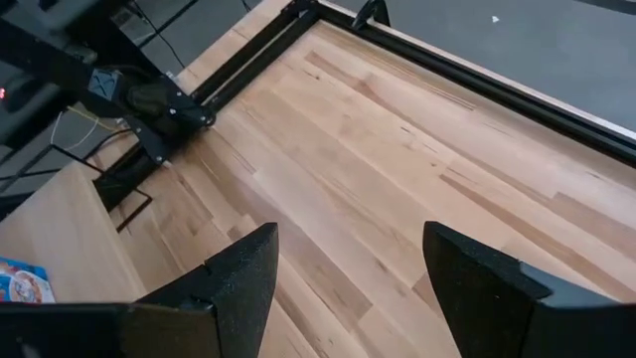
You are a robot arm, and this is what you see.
Prompt: Camera distance of the surface at (x=467, y=170)?
A: 852 mm
B: 427 mm
Response: B

Prompt: Taking depth into account, what's the distance between the surface at (x=445, y=76) and the surface at (x=396, y=281)?
A: 998 mm
B: 568 mm
C: 184 mm
D: 323 mm
Response: D

Prompt: The surface at (x=84, y=97) — depth?
A: 467 mm
B: 233 mm
Response: A

Prompt: The surface at (x=445, y=76) — depth?
A: 248 mm
B: 123 mm
C: 502 mm
Response: C

Prompt: What's the camera's distance to the surface at (x=430, y=331)?
A: 359 mm
B: 994 mm
C: 597 mm
D: 1654 mm
Response: A

Prompt: quick q: the surface at (x=396, y=281) under 300 mm from the cam?
A: No
B: Yes
Response: A

Prompt: What depth would a depth sensor at the camera report for the surface at (x=559, y=187)?
A: 383 mm
B: 597 mm
Response: A

Prompt: how far away is the surface at (x=301, y=22) from the camera in this shot
A: 653 mm
B: 3468 mm
C: 1987 mm
D: 1139 mm
Response: A

